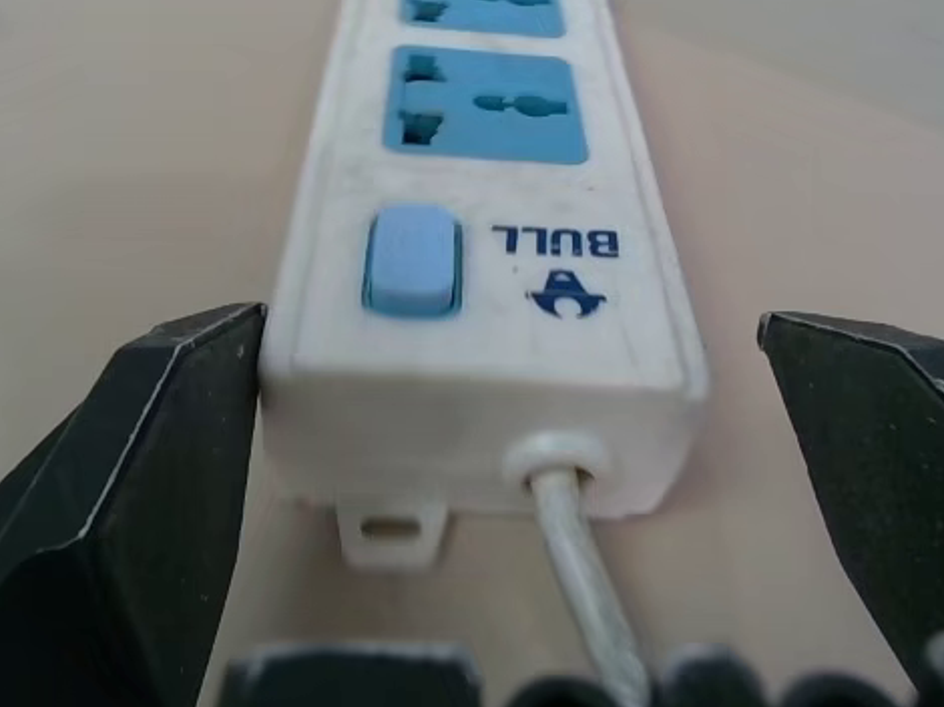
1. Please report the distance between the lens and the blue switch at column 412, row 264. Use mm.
101 mm.
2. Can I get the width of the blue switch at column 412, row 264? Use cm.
1.2 cm.
